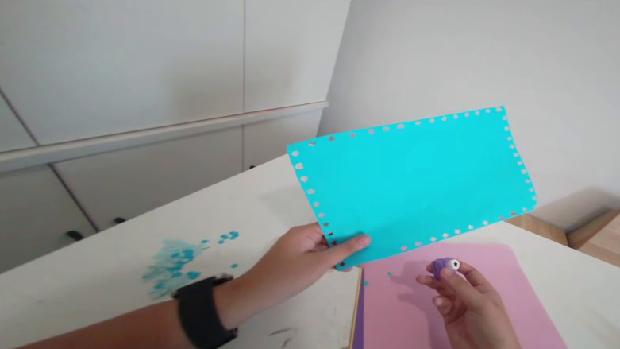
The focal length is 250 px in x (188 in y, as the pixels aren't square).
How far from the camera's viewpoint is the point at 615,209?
1.922 ft

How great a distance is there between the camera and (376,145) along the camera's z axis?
28.5 centimetres

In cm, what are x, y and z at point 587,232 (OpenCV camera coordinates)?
(108.1, 33.4, 67.0)

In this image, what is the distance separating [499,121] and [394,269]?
335 millimetres

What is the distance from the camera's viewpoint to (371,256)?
0.304 metres

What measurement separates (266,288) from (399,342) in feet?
0.612

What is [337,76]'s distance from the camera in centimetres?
97.1

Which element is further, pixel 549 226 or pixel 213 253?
pixel 549 226

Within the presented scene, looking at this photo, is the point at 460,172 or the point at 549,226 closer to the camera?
the point at 460,172

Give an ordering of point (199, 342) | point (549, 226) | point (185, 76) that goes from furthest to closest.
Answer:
point (549, 226) > point (185, 76) > point (199, 342)

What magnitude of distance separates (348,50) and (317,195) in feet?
2.801

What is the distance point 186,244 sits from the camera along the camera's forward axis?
0.422m

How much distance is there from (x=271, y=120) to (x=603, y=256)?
143.5cm

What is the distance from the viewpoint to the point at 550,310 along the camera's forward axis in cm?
29.8

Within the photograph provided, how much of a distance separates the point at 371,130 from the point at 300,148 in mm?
80

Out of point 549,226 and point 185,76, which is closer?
point 185,76

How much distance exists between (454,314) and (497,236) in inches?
10.92

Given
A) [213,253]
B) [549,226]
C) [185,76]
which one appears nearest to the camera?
[213,253]

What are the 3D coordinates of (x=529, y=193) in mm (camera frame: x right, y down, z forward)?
(299, 39, 270)

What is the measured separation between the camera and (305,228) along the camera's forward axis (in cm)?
31.0

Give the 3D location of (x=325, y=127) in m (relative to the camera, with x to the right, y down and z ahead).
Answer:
(0.066, -0.275, 1.182)

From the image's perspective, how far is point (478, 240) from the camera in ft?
1.418

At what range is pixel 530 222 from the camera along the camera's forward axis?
85.4 cm
